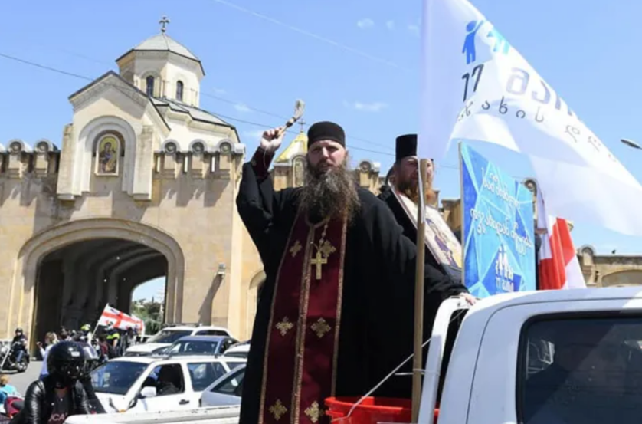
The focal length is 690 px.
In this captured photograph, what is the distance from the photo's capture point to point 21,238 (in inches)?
1207

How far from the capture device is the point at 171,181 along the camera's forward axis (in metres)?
31.1

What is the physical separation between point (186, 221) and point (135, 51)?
16.9 meters

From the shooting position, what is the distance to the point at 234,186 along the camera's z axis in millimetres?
31398

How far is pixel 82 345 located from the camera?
5.36m

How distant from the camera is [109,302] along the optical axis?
4217 cm

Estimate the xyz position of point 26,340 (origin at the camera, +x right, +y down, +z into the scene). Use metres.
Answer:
(-11.57, 5.02, 27.43)

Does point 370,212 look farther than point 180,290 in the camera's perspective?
No

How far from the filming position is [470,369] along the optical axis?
2228 millimetres

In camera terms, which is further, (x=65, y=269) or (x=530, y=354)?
(x=65, y=269)

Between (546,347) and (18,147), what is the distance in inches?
1293

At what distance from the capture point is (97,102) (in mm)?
31327

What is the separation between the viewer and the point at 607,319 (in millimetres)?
2103

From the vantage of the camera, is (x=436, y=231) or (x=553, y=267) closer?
(x=436, y=231)

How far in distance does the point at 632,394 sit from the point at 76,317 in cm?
3733

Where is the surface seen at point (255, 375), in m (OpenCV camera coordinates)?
(-0.30, 0.74, 3.16)

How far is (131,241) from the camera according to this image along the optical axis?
3197 cm

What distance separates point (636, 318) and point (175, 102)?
41969 millimetres

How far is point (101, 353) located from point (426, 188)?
1874 cm

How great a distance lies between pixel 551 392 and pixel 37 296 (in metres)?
32.4

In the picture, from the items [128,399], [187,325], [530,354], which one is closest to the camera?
[530,354]

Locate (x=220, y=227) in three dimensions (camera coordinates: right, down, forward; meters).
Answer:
(-4.41, 0.67, 30.38)

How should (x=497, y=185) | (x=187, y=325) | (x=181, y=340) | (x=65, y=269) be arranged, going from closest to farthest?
(x=497, y=185) < (x=181, y=340) < (x=187, y=325) < (x=65, y=269)
